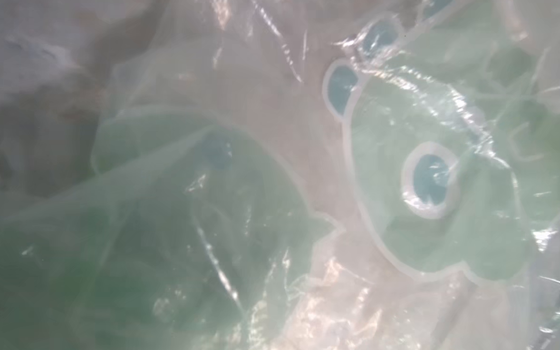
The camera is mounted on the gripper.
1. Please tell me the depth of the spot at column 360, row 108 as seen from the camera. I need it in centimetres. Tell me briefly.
The depth is 15.9 centimetres.
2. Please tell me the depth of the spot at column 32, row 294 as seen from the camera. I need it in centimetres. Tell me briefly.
The depth is 12.0 centimetres.
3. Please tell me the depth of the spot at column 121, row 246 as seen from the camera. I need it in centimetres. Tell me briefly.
The depth is 12.9 centimetres.
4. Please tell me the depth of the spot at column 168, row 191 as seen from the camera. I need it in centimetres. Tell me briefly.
The depth is 13.5 centimetres.
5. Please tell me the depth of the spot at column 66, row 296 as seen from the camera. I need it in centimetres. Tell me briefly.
The depth is 12.3 centimetres.
